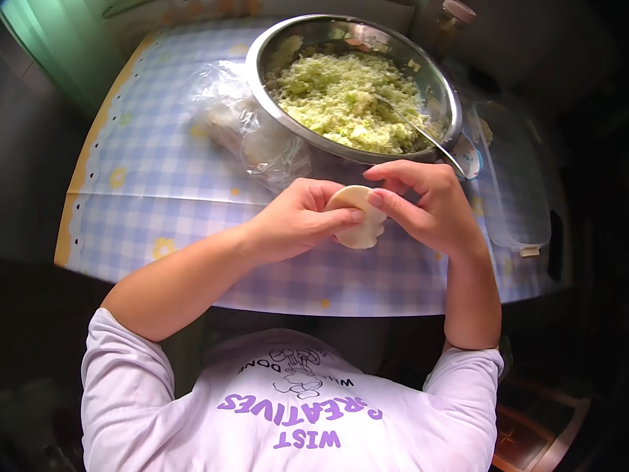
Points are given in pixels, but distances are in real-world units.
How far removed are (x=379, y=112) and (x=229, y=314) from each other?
17.99 inches

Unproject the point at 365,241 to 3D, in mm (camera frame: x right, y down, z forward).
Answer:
(53, 6, 247)

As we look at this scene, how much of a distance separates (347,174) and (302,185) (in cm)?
9.9

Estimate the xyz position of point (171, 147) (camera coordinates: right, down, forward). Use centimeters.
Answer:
(-20.3, -12.6, 28.5)

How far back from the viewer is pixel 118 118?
0.282 metres

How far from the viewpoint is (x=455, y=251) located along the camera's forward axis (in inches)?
7.99

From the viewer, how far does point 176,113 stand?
295 millimetres

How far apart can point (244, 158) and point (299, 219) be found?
111 millimetres

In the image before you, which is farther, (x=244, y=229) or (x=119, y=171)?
(x=119, y=171)

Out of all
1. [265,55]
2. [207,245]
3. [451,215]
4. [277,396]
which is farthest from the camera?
[265,55]

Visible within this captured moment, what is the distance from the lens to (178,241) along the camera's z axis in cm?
26.9

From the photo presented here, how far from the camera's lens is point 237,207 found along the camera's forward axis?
0.285m

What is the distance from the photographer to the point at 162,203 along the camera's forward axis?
0.271 m

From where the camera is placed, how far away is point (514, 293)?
1.068 feet

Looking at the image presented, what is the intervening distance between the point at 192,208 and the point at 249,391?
240 mm

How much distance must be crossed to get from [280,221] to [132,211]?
0.227 m

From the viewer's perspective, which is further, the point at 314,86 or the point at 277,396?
the point at 314,86

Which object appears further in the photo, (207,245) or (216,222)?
(216,222)

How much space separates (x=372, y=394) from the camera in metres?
0.311

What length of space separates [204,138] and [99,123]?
25.5 cm

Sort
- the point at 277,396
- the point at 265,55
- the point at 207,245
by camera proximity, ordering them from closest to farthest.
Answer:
1. the point at 207,245
2. the point at 277,396
3. the point at 265,55

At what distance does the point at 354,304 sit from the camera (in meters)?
0.283

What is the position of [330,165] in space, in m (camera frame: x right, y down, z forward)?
(0.020, -0.087, 0.290)
